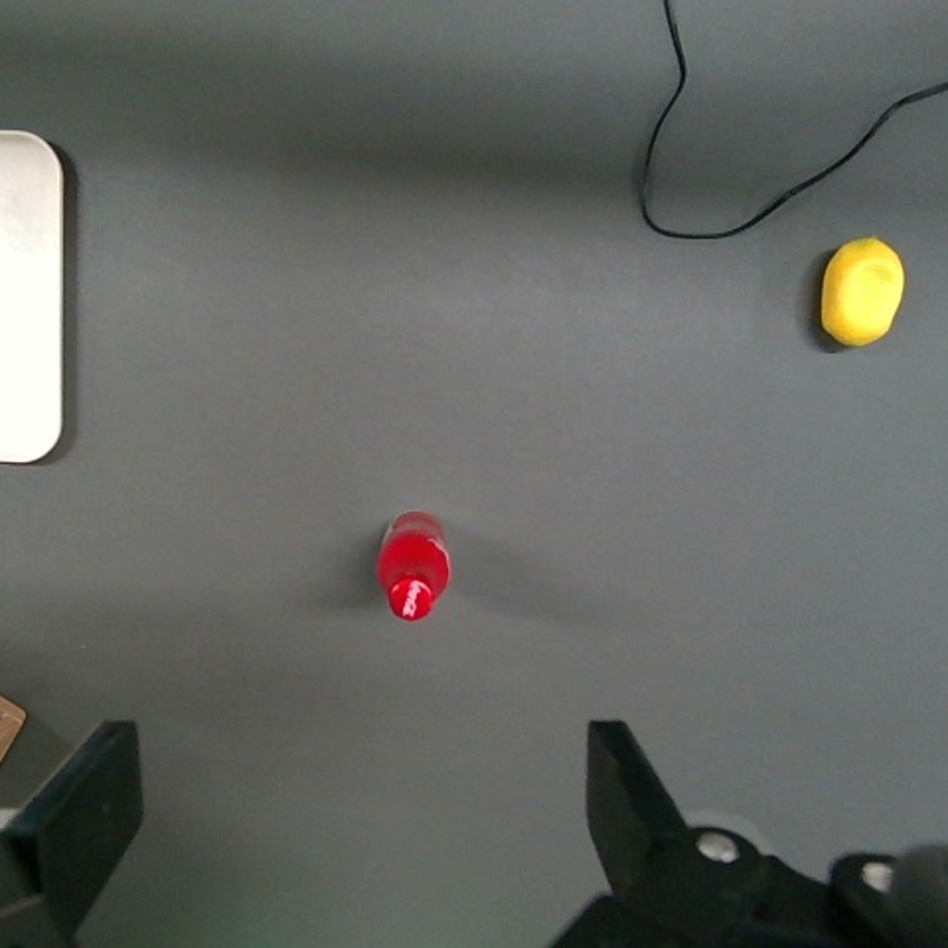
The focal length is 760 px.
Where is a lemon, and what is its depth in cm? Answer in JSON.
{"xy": [864, 277], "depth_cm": 58.3}
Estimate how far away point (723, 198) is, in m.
0.616
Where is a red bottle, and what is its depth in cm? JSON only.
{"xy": [413, 567], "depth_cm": 48.7}
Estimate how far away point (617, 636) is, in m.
0.657
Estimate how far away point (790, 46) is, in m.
0.603
